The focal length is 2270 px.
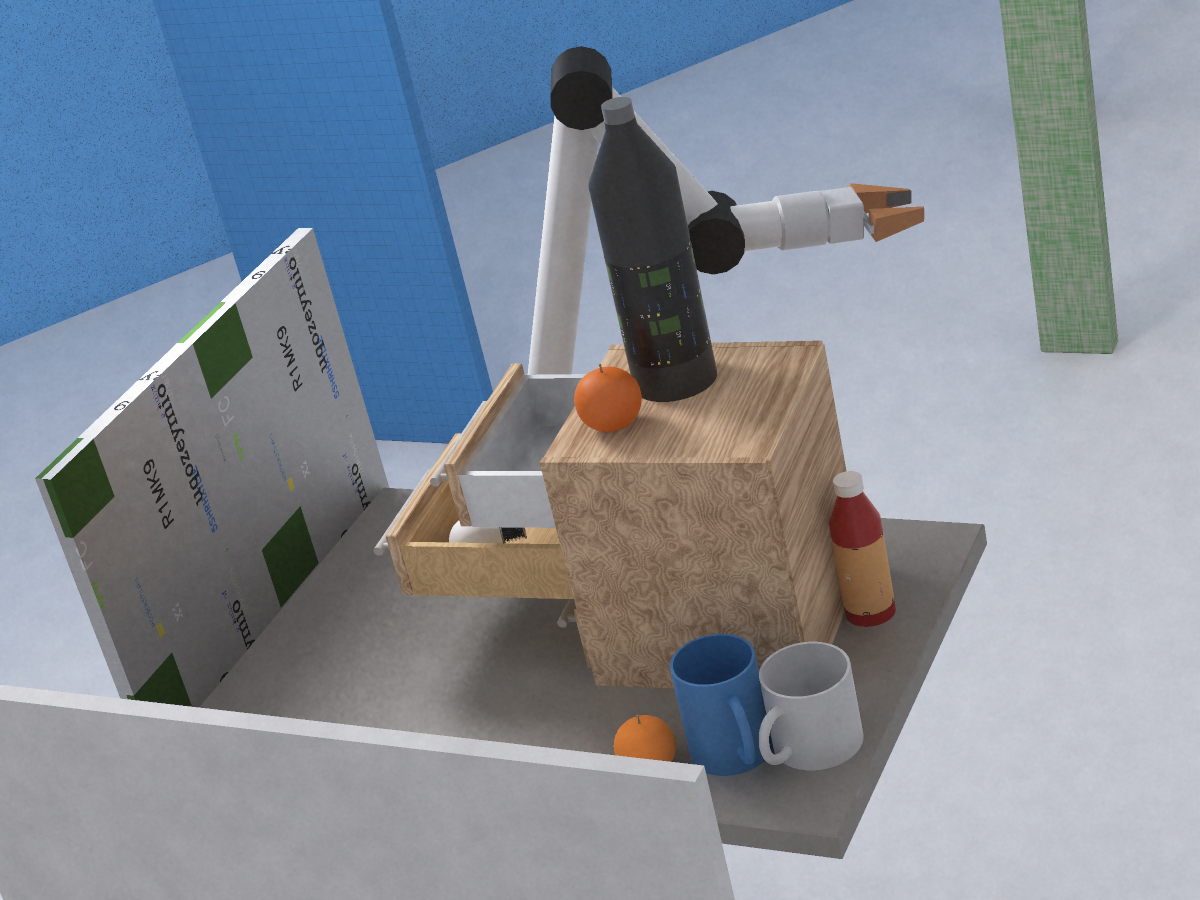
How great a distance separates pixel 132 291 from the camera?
5.276 metres

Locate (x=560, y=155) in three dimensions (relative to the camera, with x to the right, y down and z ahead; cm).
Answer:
(-4.2, -31.1, 239.9)

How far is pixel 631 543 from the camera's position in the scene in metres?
2.274

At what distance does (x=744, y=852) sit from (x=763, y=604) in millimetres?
1017

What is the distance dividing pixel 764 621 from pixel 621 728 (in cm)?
18.1

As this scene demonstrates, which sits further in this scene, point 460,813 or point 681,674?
point 681,674

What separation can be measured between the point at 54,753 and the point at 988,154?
332.3 centimetres

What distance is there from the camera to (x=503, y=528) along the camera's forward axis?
2440mm

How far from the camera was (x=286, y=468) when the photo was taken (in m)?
2.643

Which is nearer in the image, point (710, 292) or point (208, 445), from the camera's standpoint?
point (208, 445)

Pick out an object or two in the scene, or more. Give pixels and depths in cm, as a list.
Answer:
- mug [809, 707]: 216.4 cm

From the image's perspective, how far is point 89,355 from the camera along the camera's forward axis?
5032 millimetres

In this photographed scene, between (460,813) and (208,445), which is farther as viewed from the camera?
(208,445)

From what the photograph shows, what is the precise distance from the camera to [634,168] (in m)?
2.189

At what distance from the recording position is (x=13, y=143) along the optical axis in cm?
501.3

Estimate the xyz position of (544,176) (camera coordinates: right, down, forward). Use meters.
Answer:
(-0.131, -0.648, 5.370)

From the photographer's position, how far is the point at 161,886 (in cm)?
213.9

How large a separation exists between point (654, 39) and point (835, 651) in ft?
12.118
